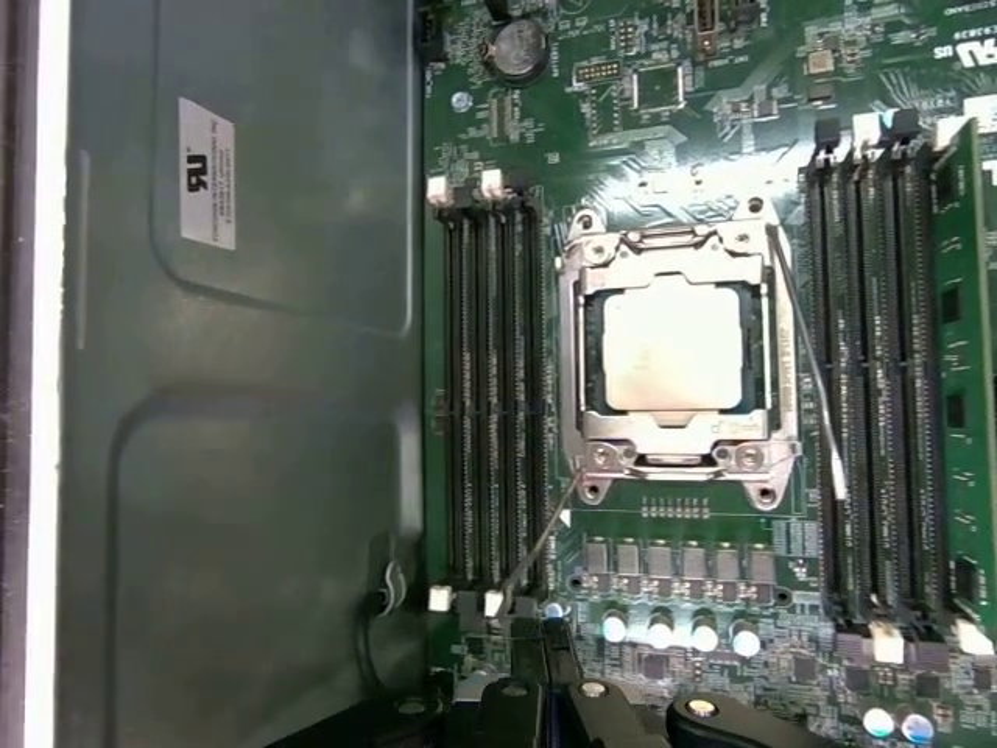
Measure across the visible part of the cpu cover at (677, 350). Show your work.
Actual span: about 8.3 cm
Opposite edges: (674, 228), (681, 481)
Span in the image = sqrt((681 - 674)^2 + (481 - 228)^2) = 253 px
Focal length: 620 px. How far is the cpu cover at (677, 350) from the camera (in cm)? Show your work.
Distance = focal length * actual span / span in the image = 620 * 8.3 / 253 = 20.3 cm
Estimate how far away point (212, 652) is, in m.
0.139
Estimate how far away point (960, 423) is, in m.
0.167
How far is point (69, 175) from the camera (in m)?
0.105
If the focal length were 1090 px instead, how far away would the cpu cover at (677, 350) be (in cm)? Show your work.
Distance = focal length * actual span / span in the image = 1090 * 8.3 / 253 = 35.8 cm
